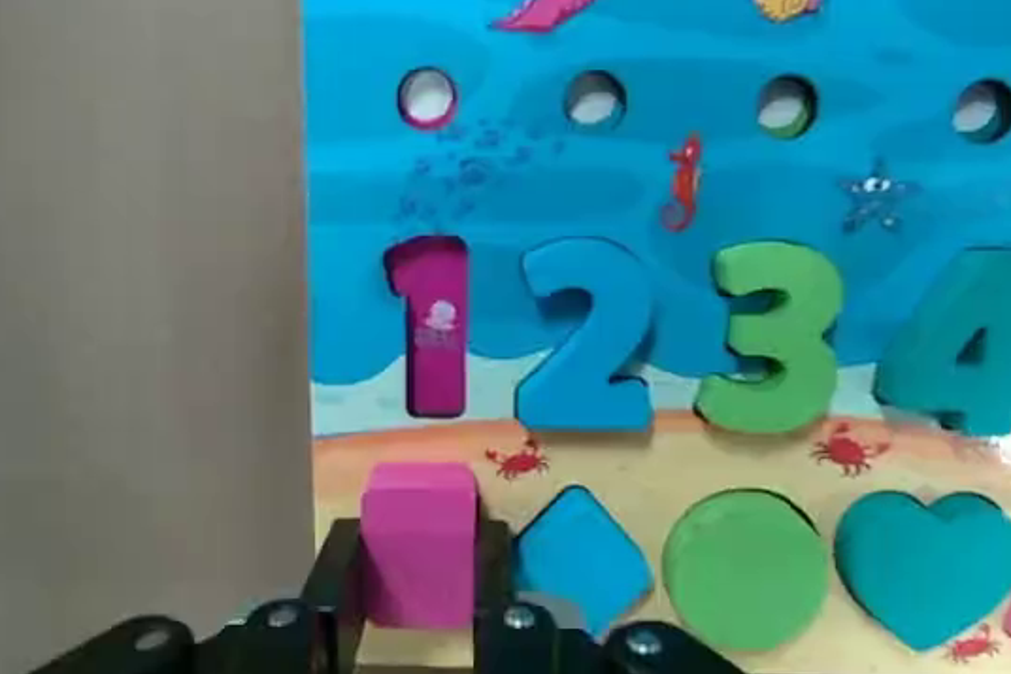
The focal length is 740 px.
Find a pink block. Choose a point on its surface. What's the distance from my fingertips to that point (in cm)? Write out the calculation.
Where the fingertips would meet: pixel (423, 559), depth ~ 15.6 cm
Pink block: pixel (417, 518), depth ~ 14.6 cm
Ahead = object depth - fingertip depth = 14.6 - 15.6 = -1.0 cm
Right of the fingertips ~ -0.1 cm
Down from the fingertips ~ -1.1 cm
Total distance = sqrt(ahead**2 + right**2 + down**2) = sqrt((-1.0)**2 + (-0.1)**2 + (-1.1)**2) = 1.5 cm
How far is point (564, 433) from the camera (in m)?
0.154
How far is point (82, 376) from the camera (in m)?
0.161
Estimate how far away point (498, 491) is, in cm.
15.7
